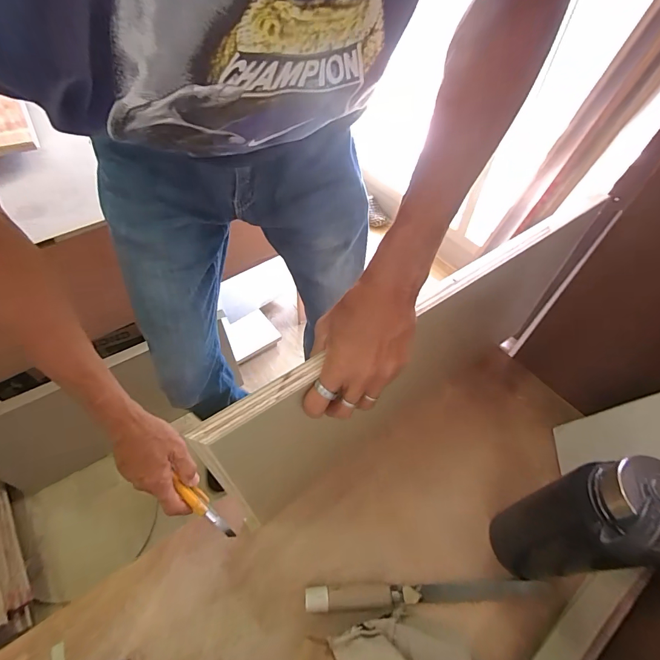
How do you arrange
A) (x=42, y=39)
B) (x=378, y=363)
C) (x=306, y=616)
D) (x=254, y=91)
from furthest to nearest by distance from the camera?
(x=306, y=616) > (x=378, y=363) > (x=254, y=91) > (x=42, y=39)

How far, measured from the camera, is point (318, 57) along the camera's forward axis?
0.715ft

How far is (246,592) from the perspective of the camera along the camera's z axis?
45.8 cm

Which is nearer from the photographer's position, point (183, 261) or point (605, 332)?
point (183, 261)

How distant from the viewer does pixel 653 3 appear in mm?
574

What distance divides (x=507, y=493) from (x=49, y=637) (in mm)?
637

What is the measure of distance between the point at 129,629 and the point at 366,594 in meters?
0.291

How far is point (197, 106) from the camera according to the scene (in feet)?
0.732

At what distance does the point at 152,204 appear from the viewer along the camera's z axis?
450 mm

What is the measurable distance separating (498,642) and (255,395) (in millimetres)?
454

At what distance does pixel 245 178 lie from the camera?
0.446m

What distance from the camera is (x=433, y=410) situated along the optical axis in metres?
0.653

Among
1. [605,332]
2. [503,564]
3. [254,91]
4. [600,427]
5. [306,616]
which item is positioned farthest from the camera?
[605,332]

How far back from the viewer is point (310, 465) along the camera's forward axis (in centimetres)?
55.9

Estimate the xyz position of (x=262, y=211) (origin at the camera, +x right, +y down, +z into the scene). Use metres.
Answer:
(-0.096, -0.169, 0.508)

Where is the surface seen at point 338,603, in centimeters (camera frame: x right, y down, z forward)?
(1.0, 34.3, 44.9)

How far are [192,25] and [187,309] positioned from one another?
393 mm

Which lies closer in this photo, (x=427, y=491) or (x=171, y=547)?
(x=171, y=547)

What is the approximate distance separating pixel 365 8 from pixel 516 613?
0.648 meters

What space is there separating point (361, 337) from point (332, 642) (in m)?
0.324

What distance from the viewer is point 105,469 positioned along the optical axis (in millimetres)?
1005

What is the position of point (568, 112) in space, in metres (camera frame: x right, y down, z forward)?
(0.488, -0.444, 0.732)

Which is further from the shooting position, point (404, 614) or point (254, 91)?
point (404, 614)
